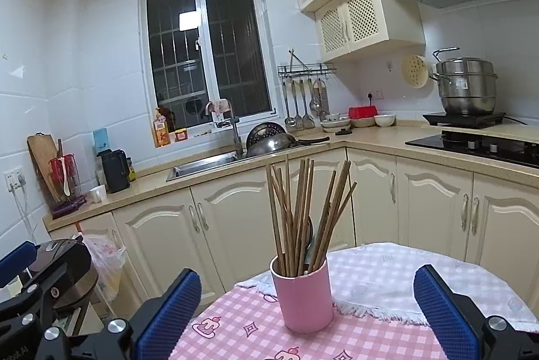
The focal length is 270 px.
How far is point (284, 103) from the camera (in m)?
1.845
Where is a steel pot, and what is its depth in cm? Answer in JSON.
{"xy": [465, 79], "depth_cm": 87.3}
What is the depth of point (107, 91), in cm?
126.4
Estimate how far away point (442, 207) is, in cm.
94.5
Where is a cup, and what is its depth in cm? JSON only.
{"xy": [304, 298], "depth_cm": 34.0}
